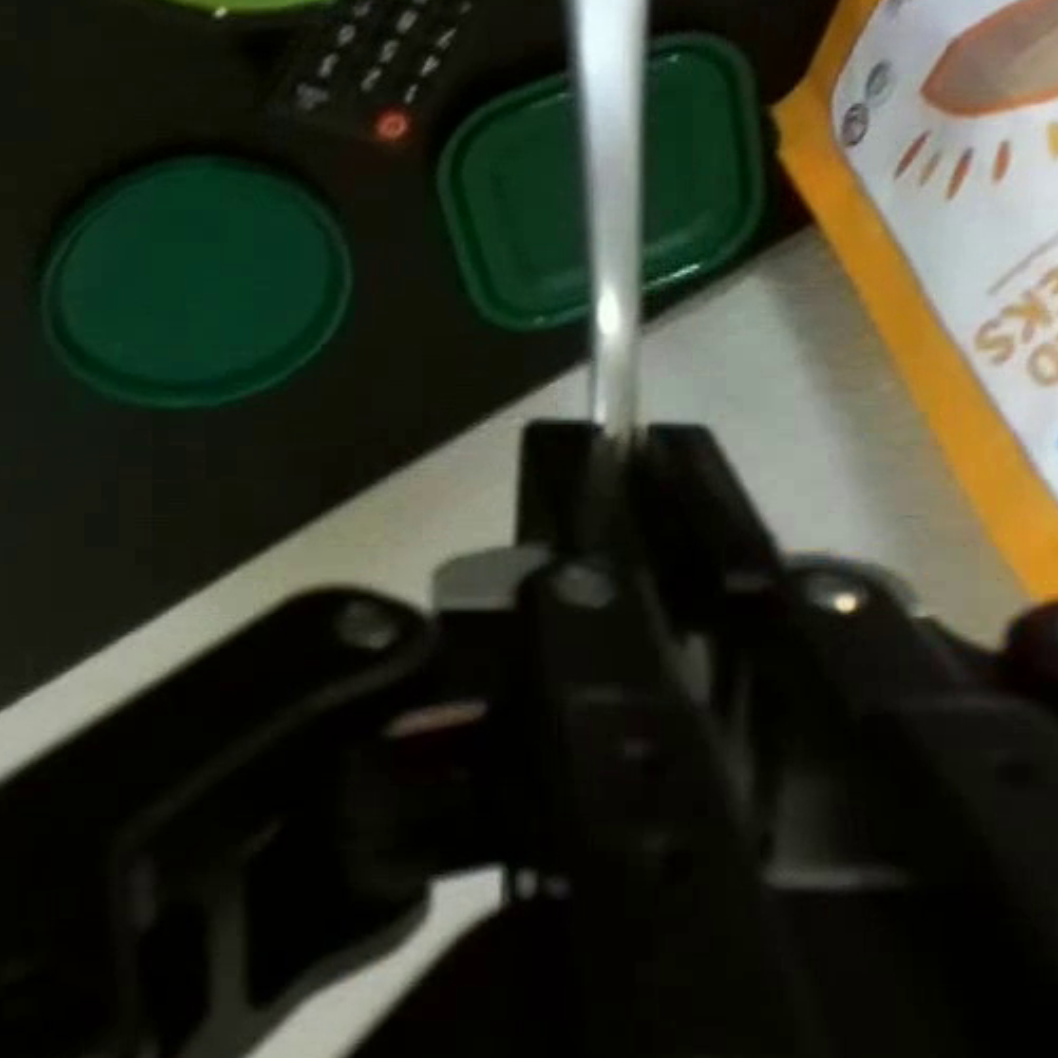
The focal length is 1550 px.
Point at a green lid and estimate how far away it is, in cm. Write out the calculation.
Pixel: (195, 284)
Edge pixels: (43, 281), (349, 281)
Size in pixels = 349 - 43 = 306 px
True size ≈ 8.8 cm
Depth = focal length · true size / size in pixels = 1550 · 8.8 / 306 = 44.6 cm
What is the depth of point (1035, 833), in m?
0.091
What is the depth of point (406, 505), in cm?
52.4
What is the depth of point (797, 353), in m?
0.471
